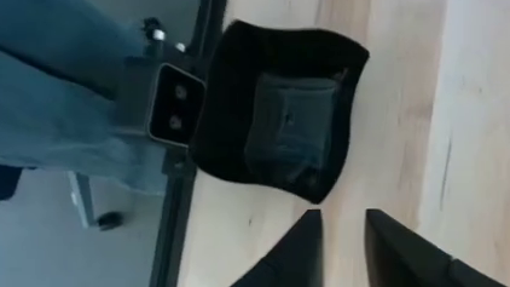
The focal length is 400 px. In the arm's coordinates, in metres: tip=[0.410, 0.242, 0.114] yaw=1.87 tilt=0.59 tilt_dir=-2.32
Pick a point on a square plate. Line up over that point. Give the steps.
Square plate: pixel (280, 118)
Where the gripper would land: (400, 226)
Error right in the image ≈ -0.069 m
Error up in the image ≈ 0.065 m
Image right, in the arm's axes = (cos(yaw), sin(yaw)) = (cos(1.87), sin(1.87)) = (-0.295, 0.956)
Image up, in the arm's axes = (-sin(yaw), cos(yaw)) = (-0.956, -0.295)
Move = error right · image right + error up · image up = -0.069 · (-0.295, 0.956) + 0.065 · (-0.956, -0.295) = (-0.042, -0.085) m
New position = tip + move = (0.410, 0.242) + (-0.042, -0.085) = (0.368, 0.157) m
Length of the move = √((-0.042)² + (-0.085)²) = 0.095 m
Lined up to begin with (within 0.02 m)? 0.095 ≥ 0.02, so no
